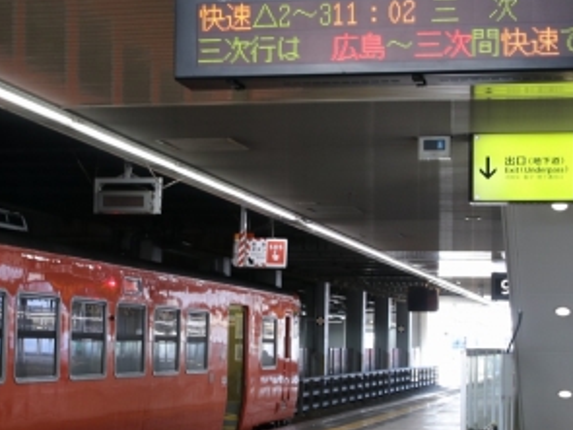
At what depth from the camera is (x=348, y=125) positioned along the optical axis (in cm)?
1118

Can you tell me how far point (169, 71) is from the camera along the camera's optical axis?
8954mm

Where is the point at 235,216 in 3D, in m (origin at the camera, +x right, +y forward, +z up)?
(-0.89, 22.61, -0.04)

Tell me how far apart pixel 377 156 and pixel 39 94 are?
4297 millimetres

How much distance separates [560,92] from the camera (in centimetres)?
913

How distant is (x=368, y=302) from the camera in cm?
4924

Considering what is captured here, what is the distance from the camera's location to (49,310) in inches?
484

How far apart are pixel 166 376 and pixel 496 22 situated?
10.9 metres

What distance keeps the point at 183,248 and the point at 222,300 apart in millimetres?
11144

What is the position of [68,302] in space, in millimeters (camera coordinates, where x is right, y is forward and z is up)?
(-2175, 12725, -873)

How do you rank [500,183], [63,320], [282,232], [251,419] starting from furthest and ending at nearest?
[282,232]
[251,419]
[63,320]
[500,183]

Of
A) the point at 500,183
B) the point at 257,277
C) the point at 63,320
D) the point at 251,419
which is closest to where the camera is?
the point at 500,183

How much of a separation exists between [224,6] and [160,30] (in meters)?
2.52

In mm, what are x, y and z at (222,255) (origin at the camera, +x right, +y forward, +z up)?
(-1510, 30150, -960)

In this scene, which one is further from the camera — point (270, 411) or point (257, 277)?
point (257, 277)

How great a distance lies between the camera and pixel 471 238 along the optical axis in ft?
69.6

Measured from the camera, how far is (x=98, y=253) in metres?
13.7

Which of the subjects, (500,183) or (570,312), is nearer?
(500,183)

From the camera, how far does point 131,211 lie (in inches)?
530

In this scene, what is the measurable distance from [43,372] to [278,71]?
732cm

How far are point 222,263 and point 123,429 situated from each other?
57.2 ft

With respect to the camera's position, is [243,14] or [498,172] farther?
[498,172]

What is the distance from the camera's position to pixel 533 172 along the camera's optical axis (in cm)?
1061
